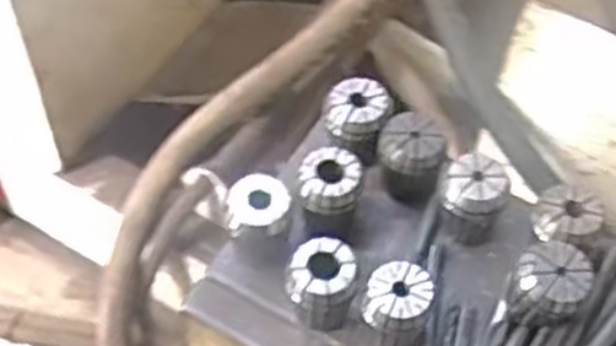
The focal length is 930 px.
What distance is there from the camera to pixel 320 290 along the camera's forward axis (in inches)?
15.22

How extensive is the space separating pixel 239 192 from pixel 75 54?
345mm

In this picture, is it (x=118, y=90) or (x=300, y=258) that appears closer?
(x=300, y=258)

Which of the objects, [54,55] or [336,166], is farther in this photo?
[54,55]

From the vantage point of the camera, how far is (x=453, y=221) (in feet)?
1.468

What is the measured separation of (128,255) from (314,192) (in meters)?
0.352

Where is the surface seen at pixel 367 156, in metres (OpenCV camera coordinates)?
(0.029, -0.008, 0.452)

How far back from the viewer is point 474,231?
44.5 centimetres

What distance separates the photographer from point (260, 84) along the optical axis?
28.07 inches

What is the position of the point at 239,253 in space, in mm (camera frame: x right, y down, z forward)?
(-32, 38, 434)

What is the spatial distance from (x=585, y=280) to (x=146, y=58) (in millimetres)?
509

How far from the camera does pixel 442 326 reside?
1.369ft

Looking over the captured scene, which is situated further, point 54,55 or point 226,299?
point 54,55

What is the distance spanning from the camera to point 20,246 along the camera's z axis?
88.6 cm

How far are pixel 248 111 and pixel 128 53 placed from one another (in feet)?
0.422

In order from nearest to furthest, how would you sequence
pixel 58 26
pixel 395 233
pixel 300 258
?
pixel 300 258 → pixel 395 233 → pixel 58 26

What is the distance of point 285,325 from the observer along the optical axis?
16.50 inches

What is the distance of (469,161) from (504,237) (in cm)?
4.6

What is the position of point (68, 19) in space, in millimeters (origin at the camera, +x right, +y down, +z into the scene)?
(-175, -112, 680)

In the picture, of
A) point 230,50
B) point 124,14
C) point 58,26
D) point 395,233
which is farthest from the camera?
point 230,50

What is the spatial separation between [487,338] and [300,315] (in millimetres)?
85

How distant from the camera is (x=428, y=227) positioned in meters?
0.445

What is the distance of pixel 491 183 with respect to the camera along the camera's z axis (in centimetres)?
41.7
